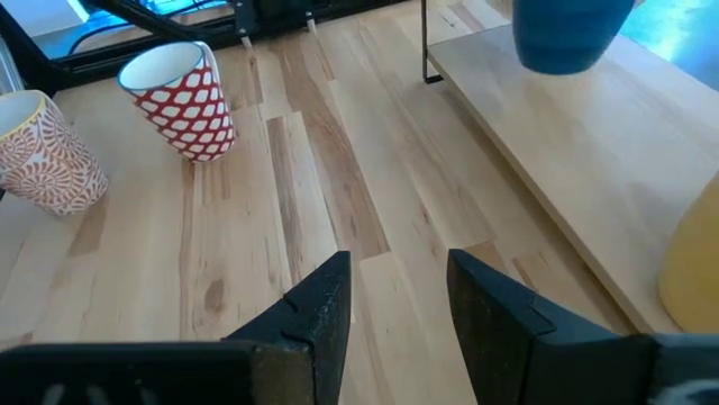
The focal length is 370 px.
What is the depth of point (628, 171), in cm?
27.6
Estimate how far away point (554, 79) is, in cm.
35.7
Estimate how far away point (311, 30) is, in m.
0.58
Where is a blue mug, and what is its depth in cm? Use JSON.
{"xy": [565, 28], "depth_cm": 25.1}
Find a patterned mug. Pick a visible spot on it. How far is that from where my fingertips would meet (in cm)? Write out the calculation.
Where the fingertips would meet: pixel (401, 265), depth ≈ 10.9 cm
Patterned mug: pixel (200, 131), depth ≈ 37.8 cm
Forward = object depth - fingertip depth = 37.8 - 10.9 = 26.9 cm
Right of the fingertips ≈ -18.3 cm
Down from the fingertips ≈ -9.3 cm
Distance = √(forward² + right² + down²) = √(26.9² + (-18.3)² + (-9.3)²) = 33.8 cm
